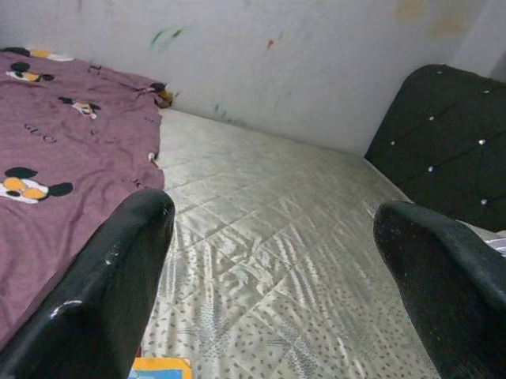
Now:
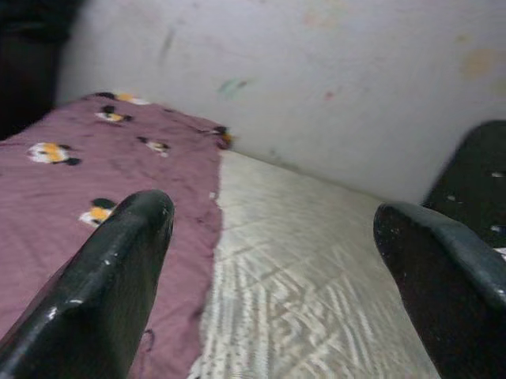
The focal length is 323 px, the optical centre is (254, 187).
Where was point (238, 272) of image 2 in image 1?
[181, 232]
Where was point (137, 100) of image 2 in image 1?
[56, 56]
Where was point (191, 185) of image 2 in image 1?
[127, 147]
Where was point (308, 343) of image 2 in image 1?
[255, 292]
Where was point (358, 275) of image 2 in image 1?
[305, 223]
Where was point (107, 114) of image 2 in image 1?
[20, 73]
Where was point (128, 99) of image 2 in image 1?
[44, 55]
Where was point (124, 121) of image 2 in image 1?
[41, 80]
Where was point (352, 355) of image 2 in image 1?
[298, 297]
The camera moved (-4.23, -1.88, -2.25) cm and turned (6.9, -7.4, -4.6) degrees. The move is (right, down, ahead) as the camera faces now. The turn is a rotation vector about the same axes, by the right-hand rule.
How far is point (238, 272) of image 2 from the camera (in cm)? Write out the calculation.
Same point in image 1: (181, 232)
Lens distortion: small
Corrected for the turn = (181, 232) rotated by (-6.9, 7.4, 4.6) degrees = (218, 267)
Disparity in x = 218 - 238 = -20 px
Pixels from centre = 218 - 254 = -36 px
Depth = (focal length · move right - pixels from centre · move ahead) / disparity = (323 · (-4.23) - (-36) · (-2.25)) / (-20) = (-1366.29 - 81) / (-20) = -1447.29 / (-20) = 72.4 cm
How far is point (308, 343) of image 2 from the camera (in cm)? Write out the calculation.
Same point in image 1: (255, 292)
Lens distortion: small
Corrected for the turn = (255, 292) rotated by (-6.9, 7.4, 4.6) degrees = (287, 339)
Disparity in x = 287 - 308 = -21 px
Pixels from centre = 287 - 254 = 33 px
Depth = (focal length · move right - pixels from centre · move ahead) / disparity = (323 · (-4.23) - 33 · (-2.25)) / (-21) = (-1366.29 - (-74.25)) / (-21) = -1292.04 / (-21) = 61.5 cm
